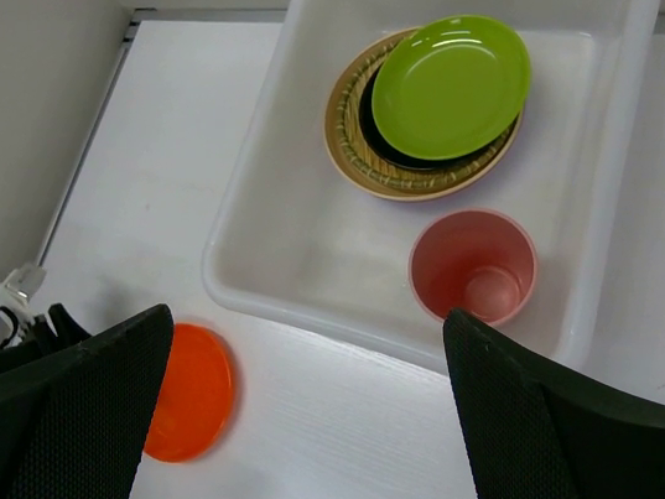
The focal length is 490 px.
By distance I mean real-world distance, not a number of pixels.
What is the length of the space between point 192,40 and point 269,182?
0.356 metres

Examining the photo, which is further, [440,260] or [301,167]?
[301,167]

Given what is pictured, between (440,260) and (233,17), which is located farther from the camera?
(233,17)

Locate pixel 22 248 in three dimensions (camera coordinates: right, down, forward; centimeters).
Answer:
(-47.3, -0.2, 72.9)

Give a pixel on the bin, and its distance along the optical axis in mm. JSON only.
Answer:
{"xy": [290, 72], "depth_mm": 468}

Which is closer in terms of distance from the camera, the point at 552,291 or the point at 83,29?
the point at 552,291

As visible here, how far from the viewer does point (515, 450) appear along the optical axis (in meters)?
0.092

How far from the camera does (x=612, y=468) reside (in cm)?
6.1

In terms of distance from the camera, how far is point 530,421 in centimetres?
8.5

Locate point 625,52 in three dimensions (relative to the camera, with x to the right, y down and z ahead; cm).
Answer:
(21.2, -14.2, 35.1)

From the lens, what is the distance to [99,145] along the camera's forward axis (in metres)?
0.714

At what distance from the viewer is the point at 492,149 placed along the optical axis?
448 millimetres

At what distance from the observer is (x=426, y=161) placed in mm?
464

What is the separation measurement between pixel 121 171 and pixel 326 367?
415 millimetres

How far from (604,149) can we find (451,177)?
0.142 meters

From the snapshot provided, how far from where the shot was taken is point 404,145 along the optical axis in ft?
1.553

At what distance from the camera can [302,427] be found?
49.0cm

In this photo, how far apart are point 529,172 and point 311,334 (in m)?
0.272
